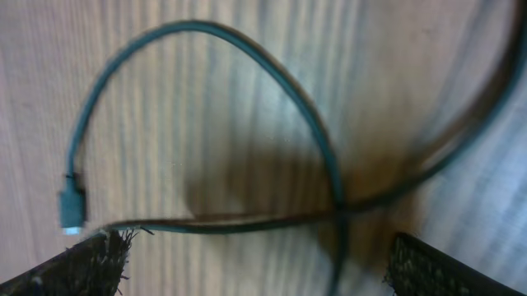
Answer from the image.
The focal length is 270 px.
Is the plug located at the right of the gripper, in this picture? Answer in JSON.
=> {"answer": false}
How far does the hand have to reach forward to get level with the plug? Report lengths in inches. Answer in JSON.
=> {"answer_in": 2.3}
